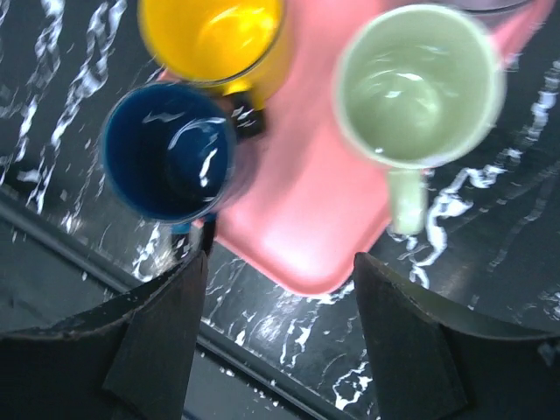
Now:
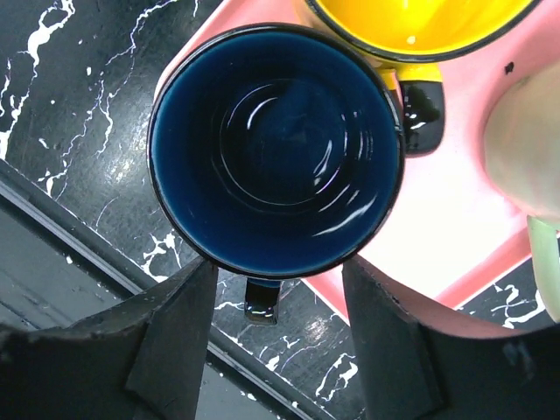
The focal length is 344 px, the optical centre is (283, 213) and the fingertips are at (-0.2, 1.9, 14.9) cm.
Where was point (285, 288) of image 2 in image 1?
[234, 270]
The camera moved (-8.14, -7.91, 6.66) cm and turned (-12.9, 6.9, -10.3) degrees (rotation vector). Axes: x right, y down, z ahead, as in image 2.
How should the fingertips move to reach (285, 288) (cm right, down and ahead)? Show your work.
In image 1: (234, 270)
Lens distortion: small
Without the rotation = (234, 270) rotated by (12.9, -6.9, 10.3) degrees = (189, 179)
Disparity in y = 179 − 288 = -109 px
Pixels from centre = 179 − 213 = -34 px
Depth = (focal length × move down − pixels from centre × move ahead) / disparity = (344 × (-7.91) − (-34) × 6.66) / (-109) = (-2721.04 − (-226.44)) / (-109) = -2494.6 / (-109) = 22.9 cm
Right of the camera = (x − centre x) × depth / focal length = (285 − 283) × 22.9 / 344 = 0.1 cm
Down from the camera = (y − centre y) × depth / focal length = (288 − 213) × 22.9 / 344 = 5.0 cm
From the fingertips = (right, down, depth) − fingertips = (0.1, 5.0, 22.9) − (-0.2, 1.9, 14.9) = (0.3, 3.1, 8.0) cm
Would the fingertips close on that exact spot? no
